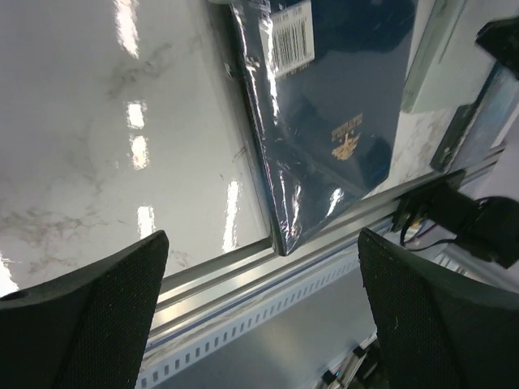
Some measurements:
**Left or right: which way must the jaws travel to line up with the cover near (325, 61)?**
Right, that's it.

